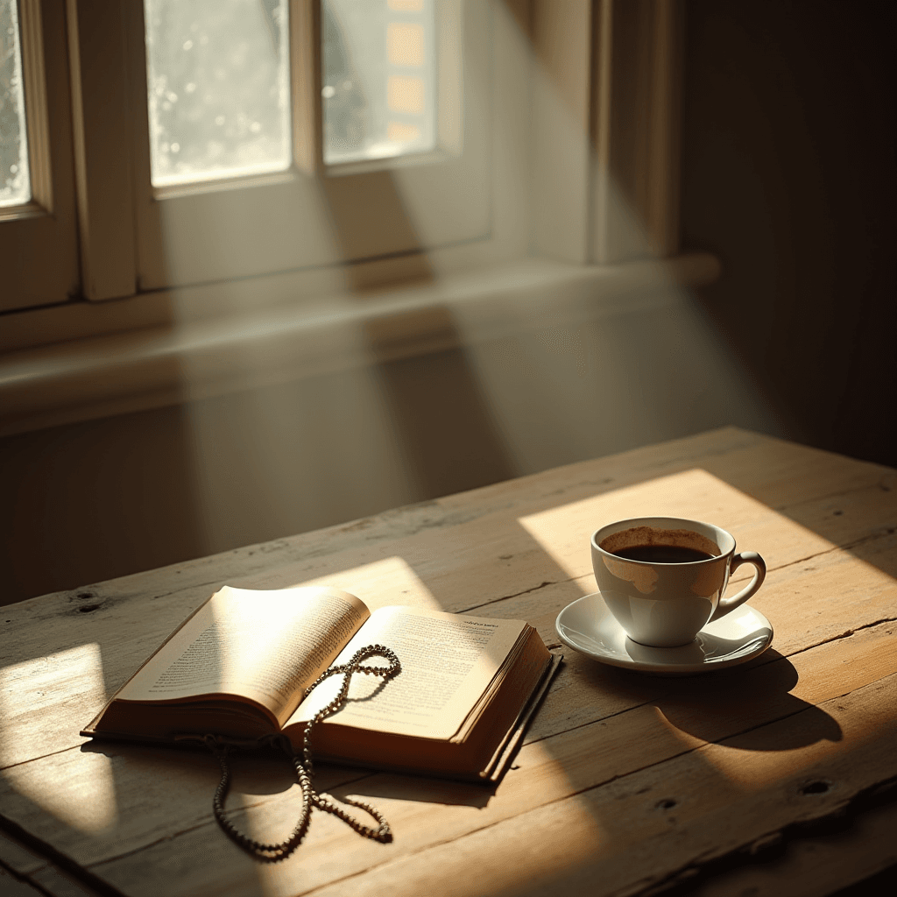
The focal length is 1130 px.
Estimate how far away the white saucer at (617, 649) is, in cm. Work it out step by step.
Edge pixels: (555, 627), (770, 643)
True span ≈ 17.2 cm
Span in the image = √((770 - 555)² + (643 - 627)²) = 216 px
Depth = focal length · true span / span in the image = 1130 · 17.2 / 216 = 90.0 cm
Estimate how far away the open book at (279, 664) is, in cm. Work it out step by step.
Edge pixels: (82, 733), (556, 658)
True span ≈ 34.5 cm
Span in the image = √((556 - 82)² + (733 - 658)²) = 480 px
Depth = focal length · true span / span in the image = 1130 · 34.5 / 480 = 81.2 cm
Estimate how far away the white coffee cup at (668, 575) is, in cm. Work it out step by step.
Edge pixels: (594, 572), (766, 572)
True span ≈ 13.5 cm
Span in the image = 766 - 594 = 172 px
Depth = focal length · true span / span in the image = 1130 · 13.5 / 172 = 88.7 cm
